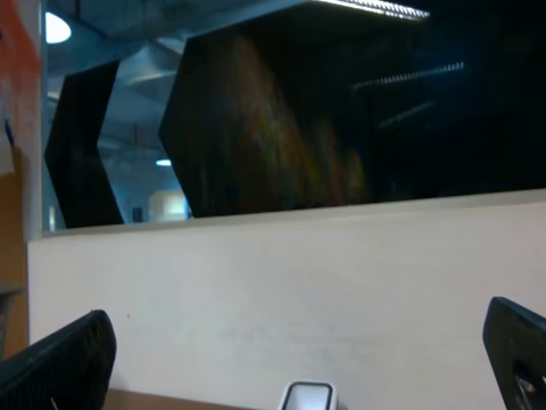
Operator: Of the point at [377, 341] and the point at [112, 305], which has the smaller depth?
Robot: The point at [377, 341]
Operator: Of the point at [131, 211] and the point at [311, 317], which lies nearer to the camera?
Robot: The point at [311, 317]
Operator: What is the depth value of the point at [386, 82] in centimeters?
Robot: 64.5 cm
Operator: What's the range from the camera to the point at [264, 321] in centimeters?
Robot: 70.1 cm
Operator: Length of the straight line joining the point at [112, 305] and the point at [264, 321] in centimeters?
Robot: 41.4 cm
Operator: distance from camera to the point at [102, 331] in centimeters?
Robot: 9.2 cm
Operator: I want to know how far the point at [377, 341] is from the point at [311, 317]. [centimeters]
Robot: 12.0 cm
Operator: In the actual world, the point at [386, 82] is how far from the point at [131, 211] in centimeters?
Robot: 66.6 cm
